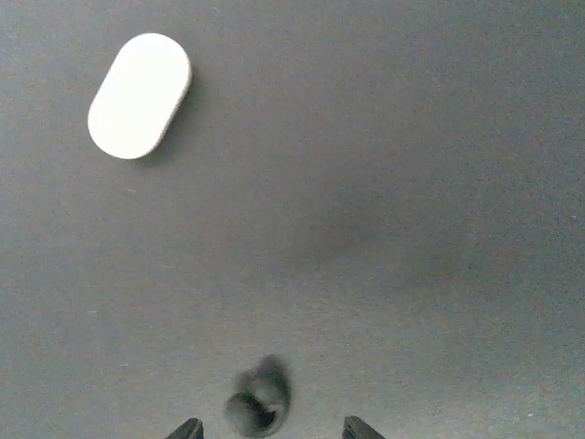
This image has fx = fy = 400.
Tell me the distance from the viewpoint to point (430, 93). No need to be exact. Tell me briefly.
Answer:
The camera is 18 cm from point (430, 93).
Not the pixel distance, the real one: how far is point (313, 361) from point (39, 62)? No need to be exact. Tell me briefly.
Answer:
Roughly 25 cm.
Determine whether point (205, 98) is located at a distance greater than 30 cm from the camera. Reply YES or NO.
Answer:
NO
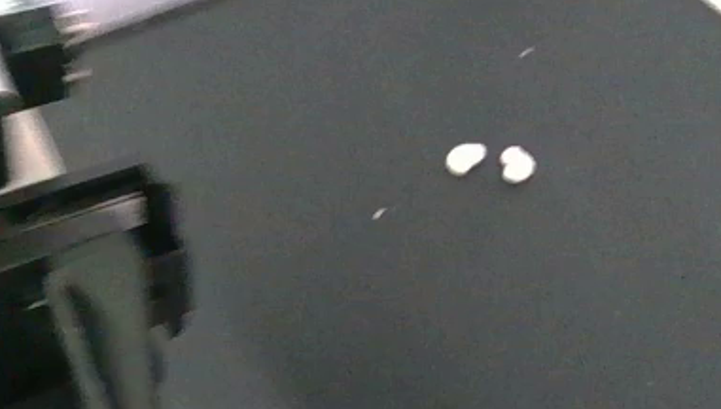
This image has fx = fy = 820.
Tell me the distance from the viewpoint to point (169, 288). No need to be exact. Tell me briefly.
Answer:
The camera is 22 cm from point (169, 288).
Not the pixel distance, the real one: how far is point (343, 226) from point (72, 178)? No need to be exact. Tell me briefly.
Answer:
Roughly 42 cm.
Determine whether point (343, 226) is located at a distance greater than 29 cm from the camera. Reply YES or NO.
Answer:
YES
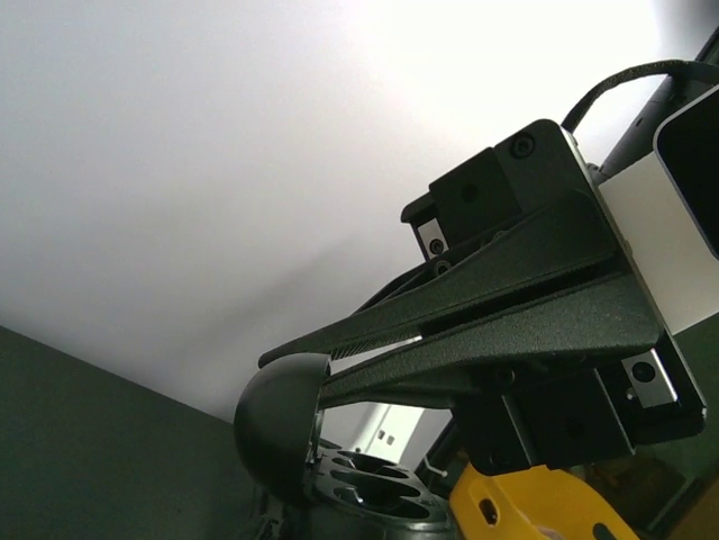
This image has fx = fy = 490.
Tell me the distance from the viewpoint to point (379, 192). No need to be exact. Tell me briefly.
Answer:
The camera is 70 cm from point (379, 192).
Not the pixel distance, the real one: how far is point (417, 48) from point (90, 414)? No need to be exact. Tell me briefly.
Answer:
Roughly 62 cm.
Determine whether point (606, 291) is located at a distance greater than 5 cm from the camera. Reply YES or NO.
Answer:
YES
